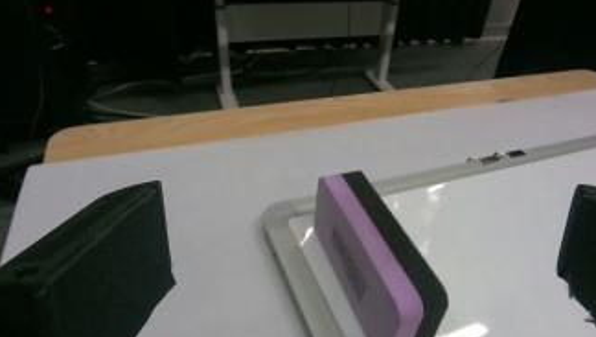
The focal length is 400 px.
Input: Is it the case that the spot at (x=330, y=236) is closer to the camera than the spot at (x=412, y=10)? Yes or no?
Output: yes
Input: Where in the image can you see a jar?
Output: can't see any jar
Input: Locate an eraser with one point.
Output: (x=378, y=266)
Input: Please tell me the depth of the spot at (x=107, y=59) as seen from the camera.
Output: 1892 mm
